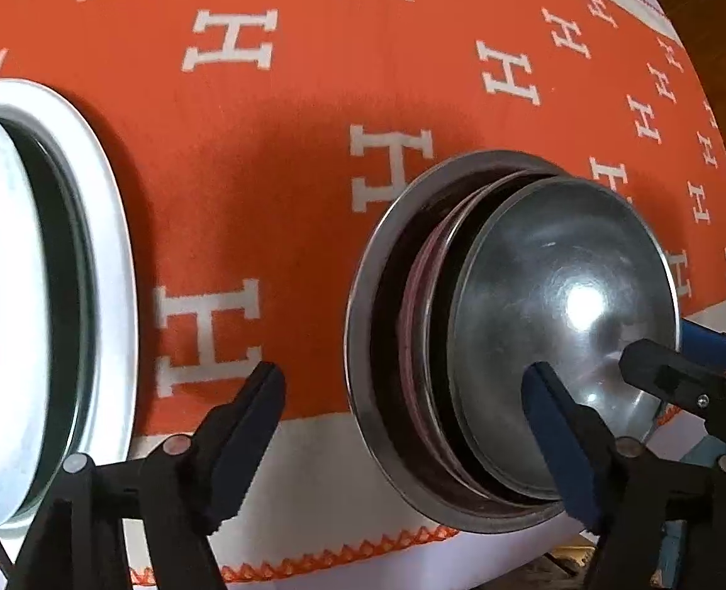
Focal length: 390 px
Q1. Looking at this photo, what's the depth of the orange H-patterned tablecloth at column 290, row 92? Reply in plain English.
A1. 6.6 in, roughly.

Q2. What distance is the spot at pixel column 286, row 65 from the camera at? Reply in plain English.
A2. The spot at pixel column 286, row 65 sits about 6.6 in away.

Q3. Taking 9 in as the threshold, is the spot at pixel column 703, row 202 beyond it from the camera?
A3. Yes.

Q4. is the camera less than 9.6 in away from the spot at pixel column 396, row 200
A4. Yes.

